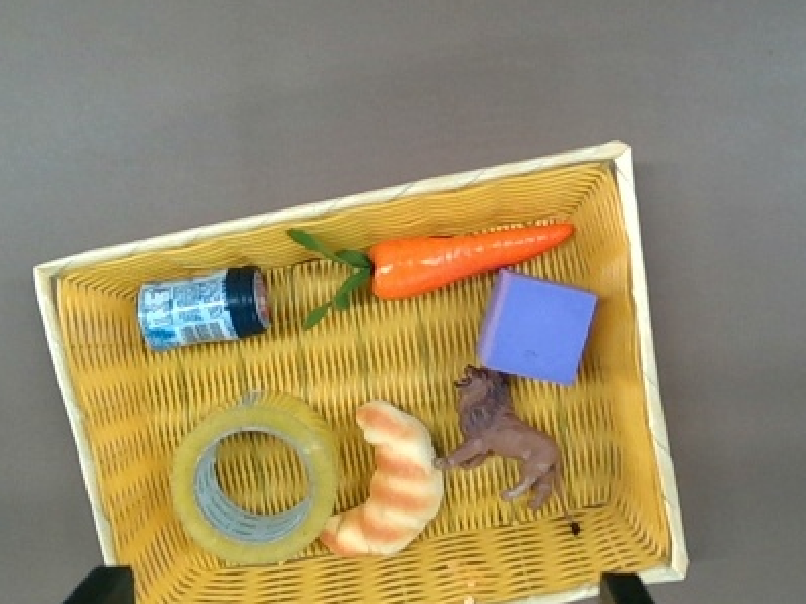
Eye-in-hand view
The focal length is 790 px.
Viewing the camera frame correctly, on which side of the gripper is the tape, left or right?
left
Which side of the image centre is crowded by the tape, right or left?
left
